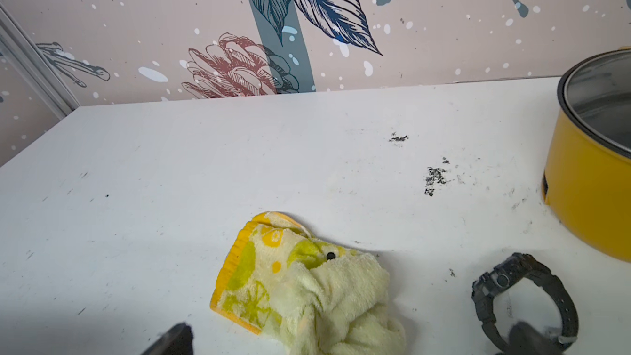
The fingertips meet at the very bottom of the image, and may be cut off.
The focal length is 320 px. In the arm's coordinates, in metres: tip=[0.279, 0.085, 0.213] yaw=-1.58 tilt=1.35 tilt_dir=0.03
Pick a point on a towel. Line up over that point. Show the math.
Towel: at (331, 309)
Where the gripper would land: below the picture
Offset right in the picture ~ -0.043 m
Offset up in the picture ~ 0.086 m
Picture right, in the arm's axes = (cos(yaw), sin(yaw)) = (cos(-1.58), sin(-1.58)) = (-0.009, -1.000)
Picture up, in the arm's axes = (-sin(yaw), cos(yaw)) = (1.000, -0.009)
Move = offset right * picture right + offset up * picture up = -0.043 * (-0.009, -1.000) + 0.086 * (1.000, -0.009) = (0.086, 0.042) m
Goal = tip + move = (0.279, 0.085) + (0.086, 0.042) = (0.365, 0.127) m
Length of the move = sqrt(0.086**2 + 0.042**2) = 0.096 m
Lined up before moving (within 0.02 m)? 0.096 >= 0.02, so no
